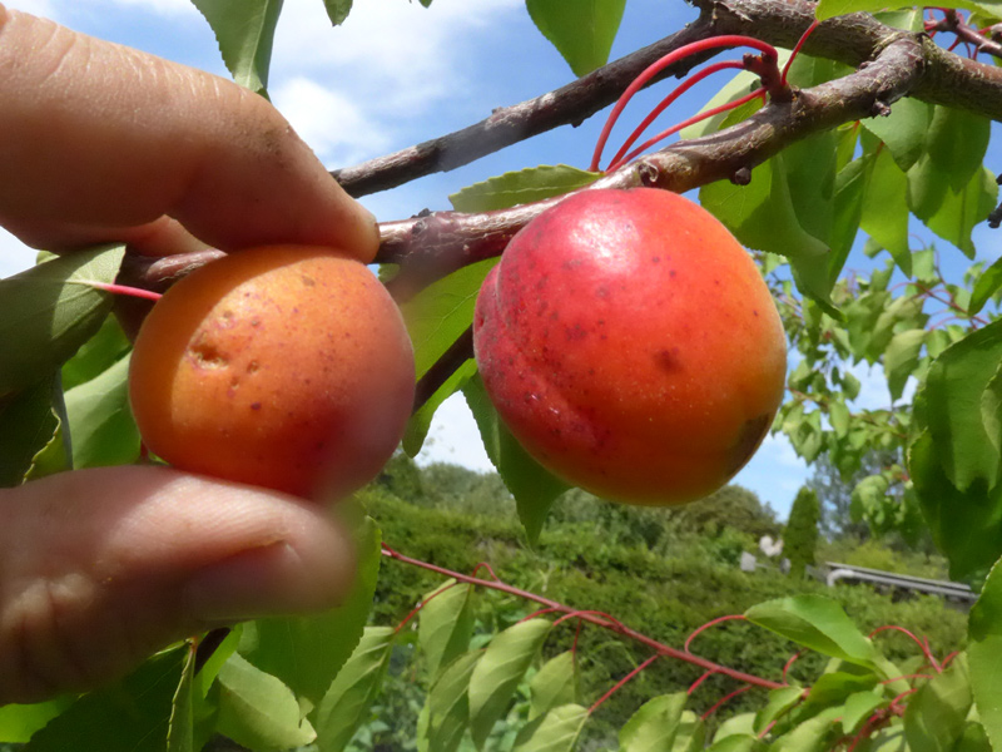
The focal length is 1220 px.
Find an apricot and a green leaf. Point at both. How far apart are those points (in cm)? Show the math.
Apricot: pixel (631, 346), depth ≈ 16.6 cm
Green leaf: pixel (325, 631), depth ≈ 22.9 cm
Offset in the image plane ≈ 7.3 cm
Depth offset = 22.9 - 16.6 = 6.3 cm
Distance = √(offset in the image plane² + depth offset²) = √(7.3² + 6.3²) = 9.6 cm
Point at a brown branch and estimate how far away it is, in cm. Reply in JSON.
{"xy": [666, 167], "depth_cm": 19.3}
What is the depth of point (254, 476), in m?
0.170
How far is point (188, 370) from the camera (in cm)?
16.8
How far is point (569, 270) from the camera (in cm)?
17.1
